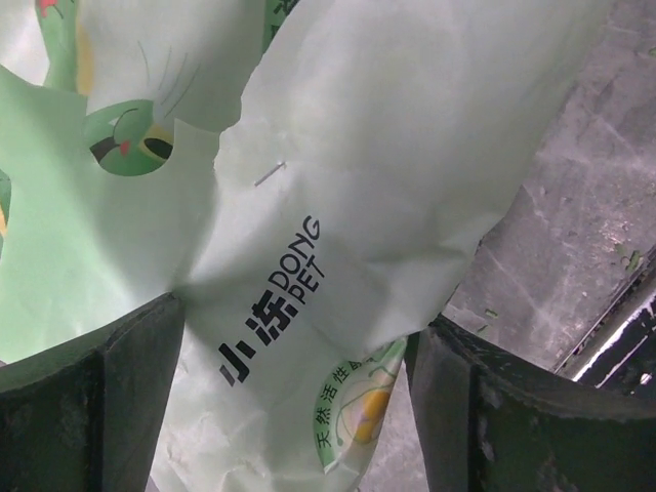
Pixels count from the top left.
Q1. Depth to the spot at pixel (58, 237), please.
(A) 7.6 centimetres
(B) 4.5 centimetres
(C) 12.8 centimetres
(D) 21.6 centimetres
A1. (C) 12.8 centimetres

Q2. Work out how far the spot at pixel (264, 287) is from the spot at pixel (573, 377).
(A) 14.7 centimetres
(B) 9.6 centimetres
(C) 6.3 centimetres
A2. (A) 14.7 centimetres

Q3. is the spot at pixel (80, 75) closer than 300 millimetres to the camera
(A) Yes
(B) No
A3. (A) Yes

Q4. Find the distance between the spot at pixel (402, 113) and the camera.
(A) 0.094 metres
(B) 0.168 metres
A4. (A) 0.094 metres

